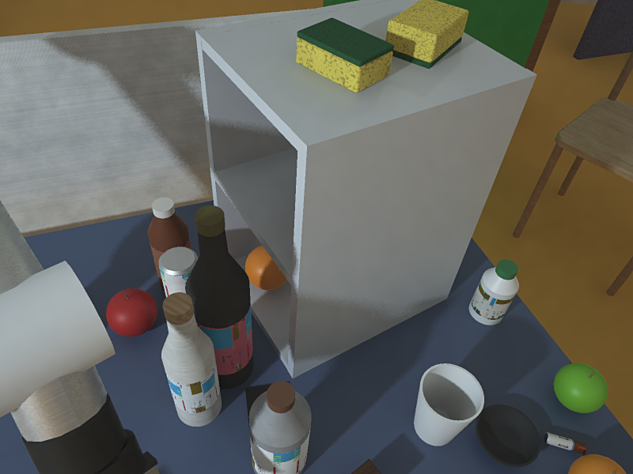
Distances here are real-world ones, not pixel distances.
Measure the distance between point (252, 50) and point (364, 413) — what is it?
1.614 ft

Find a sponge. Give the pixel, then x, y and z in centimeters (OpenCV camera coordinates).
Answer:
[344,54], at (2.7, -17.8, 50.0)

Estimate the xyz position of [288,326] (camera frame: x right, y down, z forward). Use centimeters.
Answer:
(-4.3, 13.7, 78.3)

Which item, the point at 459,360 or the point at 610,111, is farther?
the point at 610,111

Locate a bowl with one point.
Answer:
(508,435)

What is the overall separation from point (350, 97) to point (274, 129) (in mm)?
240

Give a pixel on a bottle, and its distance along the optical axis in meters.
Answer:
(494, 293), 0.775 meters

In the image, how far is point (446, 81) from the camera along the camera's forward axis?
54.5 centimetres

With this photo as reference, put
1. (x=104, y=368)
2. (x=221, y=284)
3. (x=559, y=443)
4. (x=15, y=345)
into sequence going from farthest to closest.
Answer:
(x=104, y=368) > (x=559, y=443) > (x=221, y=284) > (x=15, y=345)

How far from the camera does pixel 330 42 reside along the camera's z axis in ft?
1.689

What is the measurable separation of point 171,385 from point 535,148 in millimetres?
2259

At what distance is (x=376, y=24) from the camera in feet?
2.086

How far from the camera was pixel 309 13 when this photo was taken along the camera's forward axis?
645mm

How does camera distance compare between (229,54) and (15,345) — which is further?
(229,54)

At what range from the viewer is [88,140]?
89.7 centimetres

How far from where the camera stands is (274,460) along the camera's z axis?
576 millimetres

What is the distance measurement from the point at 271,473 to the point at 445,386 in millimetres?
251

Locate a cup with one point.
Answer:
(448, 401)

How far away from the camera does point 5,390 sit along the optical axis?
0.352m

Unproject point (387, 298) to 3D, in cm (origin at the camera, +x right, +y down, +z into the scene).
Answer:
(10.1, 8.8, 73.5)

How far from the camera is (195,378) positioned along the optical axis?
59.4cm
